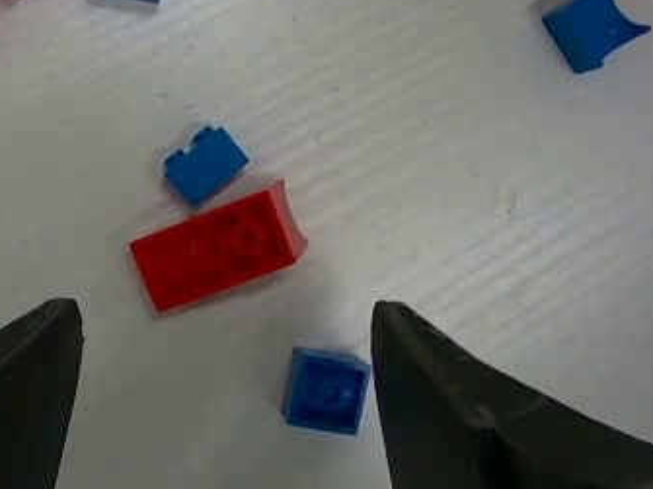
[INFO] depth reading for the point at x=47, y=215: 15.8 centimeters
[INFO] the point at x=460, y=92 range from camera: 17.6 centimeters
[INFO] viewer distance to the point at x=644, y=88: 18.5 centimeters
[INFO] the point at x=609, y=160 camera depth: 18.5 centimeters
[INFO] deeper object, the point at x=533, y=400 vs the point at x=88, y=437: the point at x=88, y=437
[INFO] measured depth of the point at x=523, y=158: 18.0 centimeters
[INFO] 3D distance between the point at x=609, y=160 and the point at x=533, y=400: 10.6 centimeters
